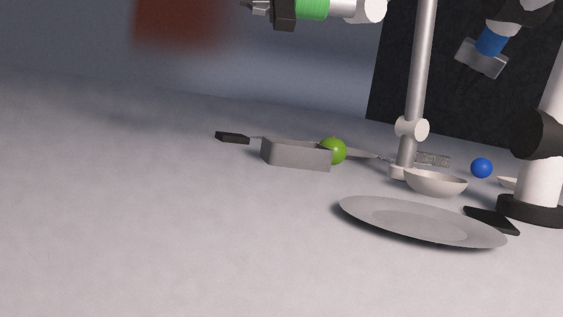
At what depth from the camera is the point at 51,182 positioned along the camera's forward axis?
60.6 cm

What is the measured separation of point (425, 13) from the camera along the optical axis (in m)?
1.05

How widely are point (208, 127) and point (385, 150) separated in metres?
0.75

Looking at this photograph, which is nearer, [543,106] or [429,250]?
[429,250]

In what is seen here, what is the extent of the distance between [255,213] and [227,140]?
717 mm

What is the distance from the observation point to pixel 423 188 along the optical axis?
0.95m

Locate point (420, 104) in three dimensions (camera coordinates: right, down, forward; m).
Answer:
(0.339, -0.132, 1.094)

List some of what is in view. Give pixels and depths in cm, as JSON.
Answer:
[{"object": "plate", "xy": [423, 221], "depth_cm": 71.1}, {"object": "ball", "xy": [481, 168], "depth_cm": 141.4}, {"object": "bowl", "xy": [434, 185], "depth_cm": 92.8}, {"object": "bin", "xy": [296, 154], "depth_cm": 104.3}]

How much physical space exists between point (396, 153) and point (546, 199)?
1.00 m

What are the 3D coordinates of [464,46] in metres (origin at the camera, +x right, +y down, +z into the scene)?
(0.467, -0.285, 1.147)

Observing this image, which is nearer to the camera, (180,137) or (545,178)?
(545,178)

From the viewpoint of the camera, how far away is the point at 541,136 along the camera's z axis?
2.708 ft

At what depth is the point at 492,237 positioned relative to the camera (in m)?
0.65

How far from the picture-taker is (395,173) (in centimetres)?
111.6

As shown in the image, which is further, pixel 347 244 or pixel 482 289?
pixel 347 244

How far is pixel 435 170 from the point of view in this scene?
146.0 centimetres

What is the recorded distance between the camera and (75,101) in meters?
1.81

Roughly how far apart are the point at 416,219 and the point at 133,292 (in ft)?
1.63
